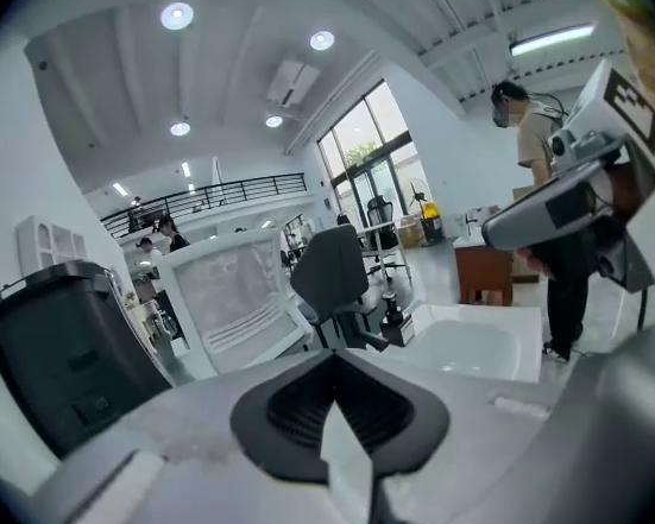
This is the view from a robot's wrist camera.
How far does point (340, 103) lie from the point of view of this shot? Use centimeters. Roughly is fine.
379
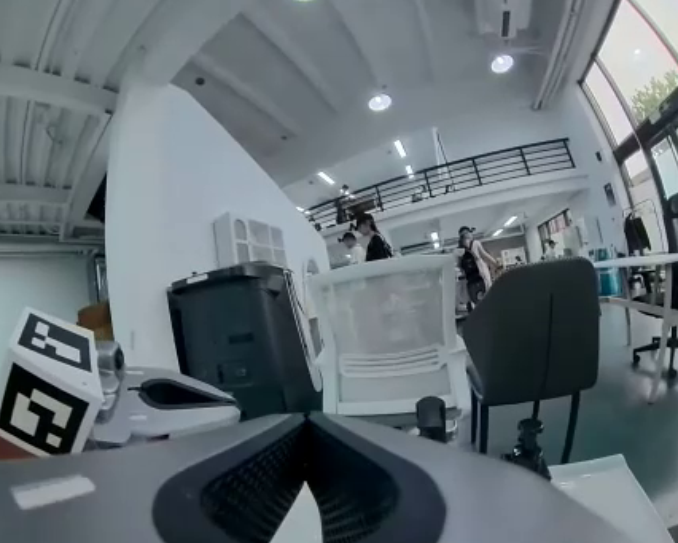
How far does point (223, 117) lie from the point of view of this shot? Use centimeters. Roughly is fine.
496
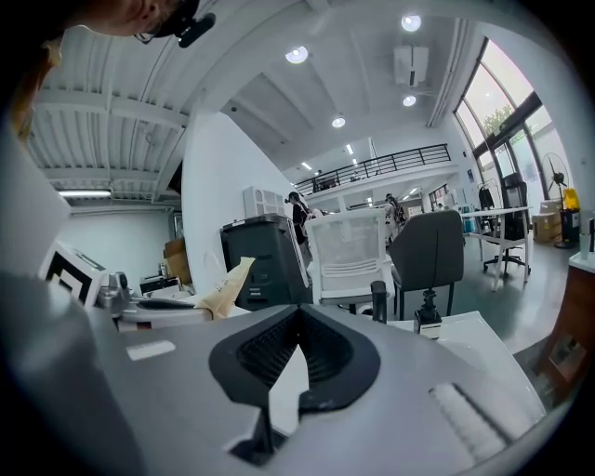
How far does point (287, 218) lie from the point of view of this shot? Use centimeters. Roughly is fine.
126
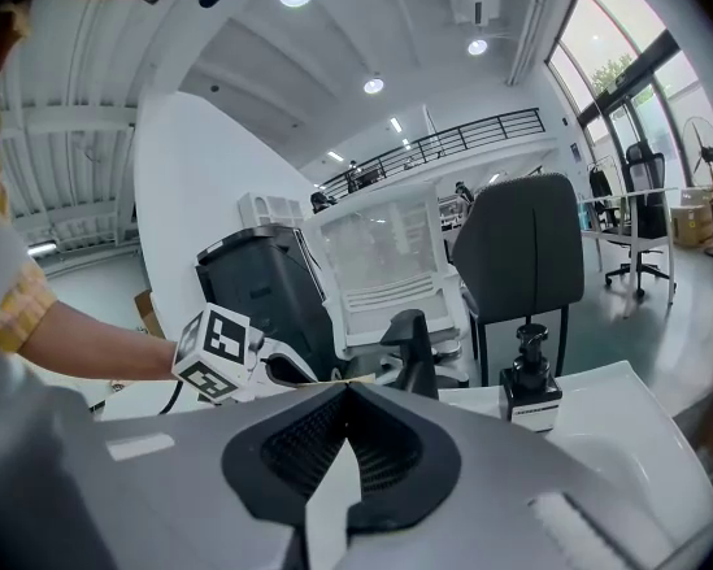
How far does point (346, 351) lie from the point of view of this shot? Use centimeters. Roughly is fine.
68
